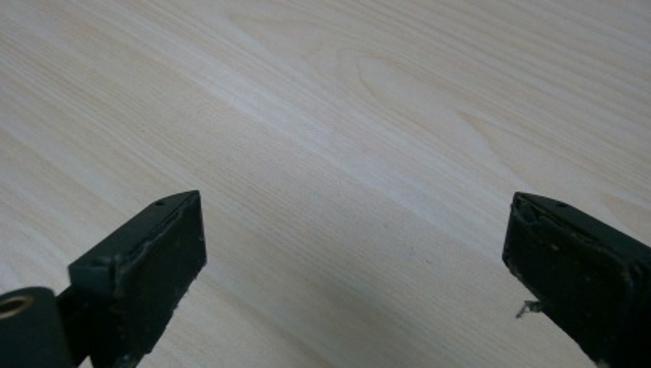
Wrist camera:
If I'm looking through this camera, how far away is the surface at (x=59, y=204) in mm? Answer: 166
How far back from the lens is the surface at (x=114, y=94) in mm? Answer: 190
Judging from the image, how far is the surface at (x=59, y=204) from the surface at (x=418, y=198) in mm? Answer: 183
